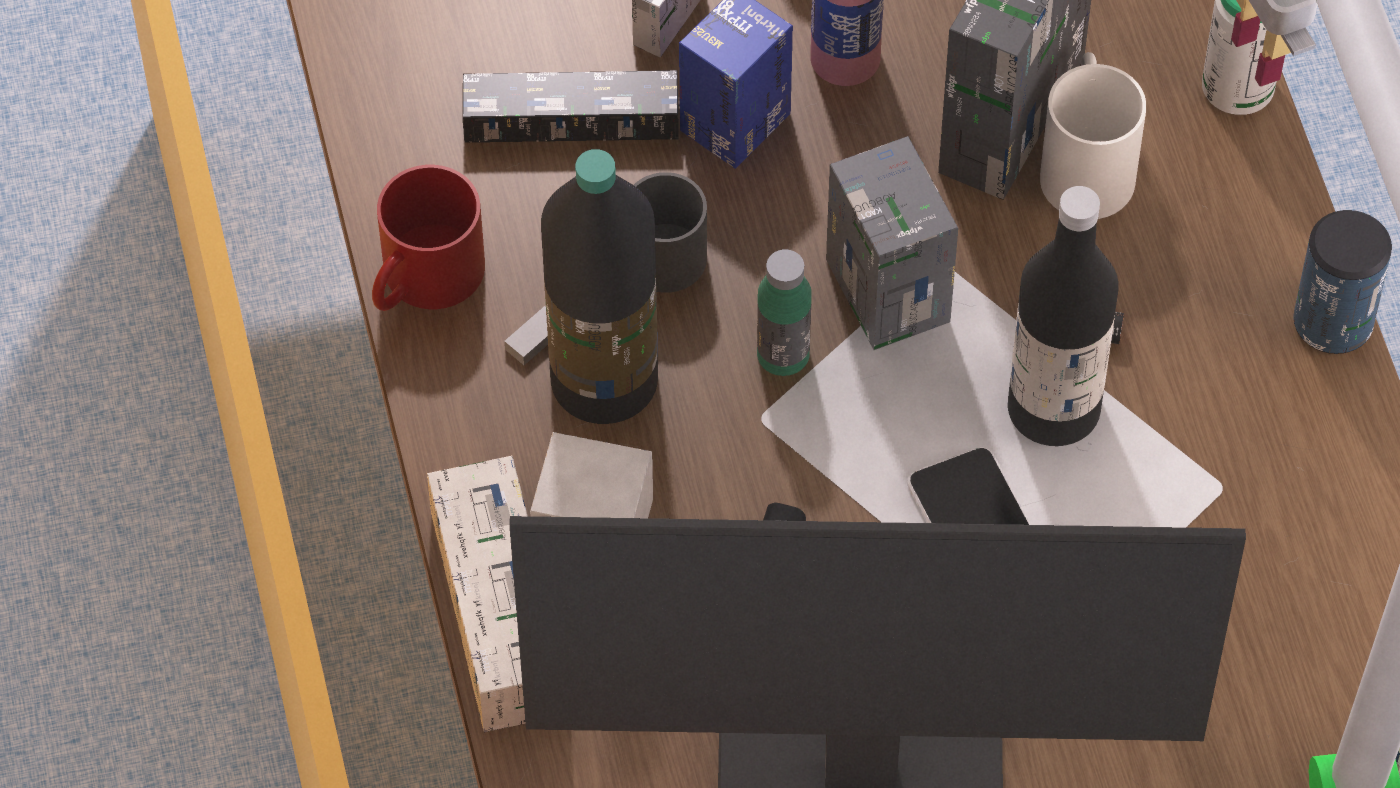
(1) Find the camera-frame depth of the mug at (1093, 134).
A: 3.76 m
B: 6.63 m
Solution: A: 3.76 m
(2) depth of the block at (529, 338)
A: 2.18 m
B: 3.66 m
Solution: B: 3.66 m
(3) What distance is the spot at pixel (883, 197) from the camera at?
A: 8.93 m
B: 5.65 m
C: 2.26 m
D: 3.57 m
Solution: D: 3.57 m
